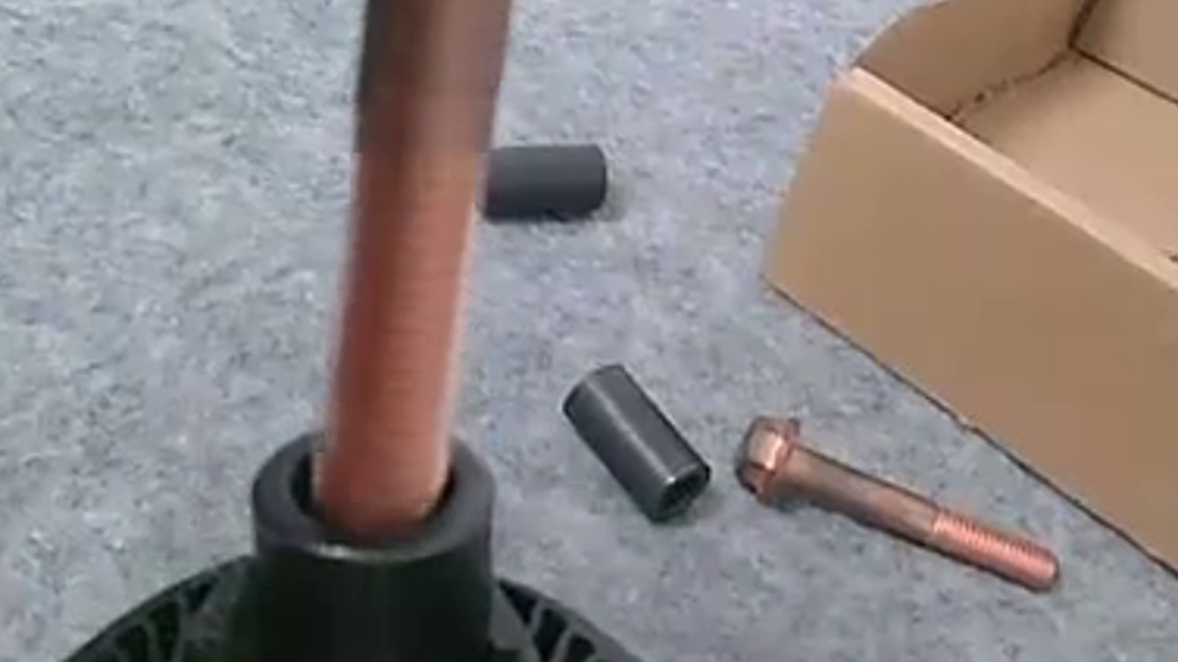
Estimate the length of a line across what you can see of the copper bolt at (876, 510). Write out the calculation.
Real span ≈ 7.0 cm
Opposite edges: (742, 443), (1029, 588)
Span in the image = √((1029 - 742)² + (588 - 443)²) = 322 px
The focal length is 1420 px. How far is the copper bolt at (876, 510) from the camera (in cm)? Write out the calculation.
Distance from the camera = focal length × real span / span in the image = 1420 × 7.0 / 322 = 30.9 cm
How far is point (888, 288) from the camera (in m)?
0.342
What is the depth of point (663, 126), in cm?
40.9
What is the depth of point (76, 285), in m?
0.335
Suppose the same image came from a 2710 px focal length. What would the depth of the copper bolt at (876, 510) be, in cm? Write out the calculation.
Distance from the camera = focal length × real span / span in the image = 2710 × 7.0 / 322 = 58.9 cm
